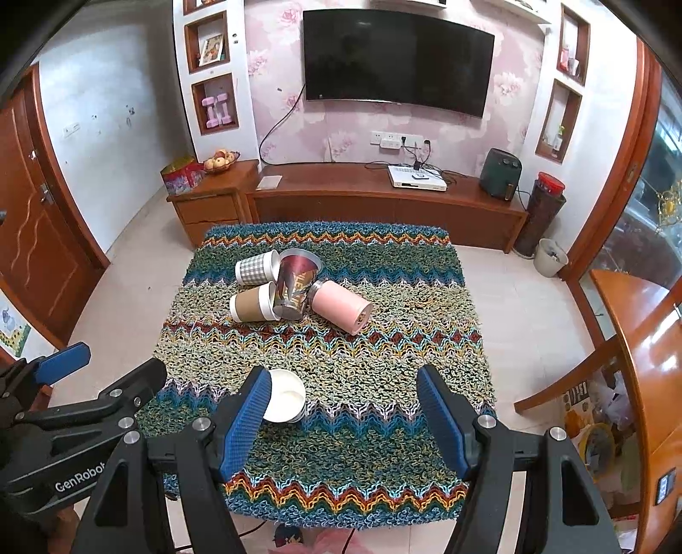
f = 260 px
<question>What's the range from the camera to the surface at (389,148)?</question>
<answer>148.0 cm</answer>
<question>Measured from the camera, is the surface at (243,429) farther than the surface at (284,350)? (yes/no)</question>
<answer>no</answer>
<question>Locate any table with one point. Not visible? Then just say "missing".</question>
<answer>(324,507)</answer>
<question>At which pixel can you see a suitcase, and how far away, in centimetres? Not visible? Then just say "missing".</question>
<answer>missing</answer>
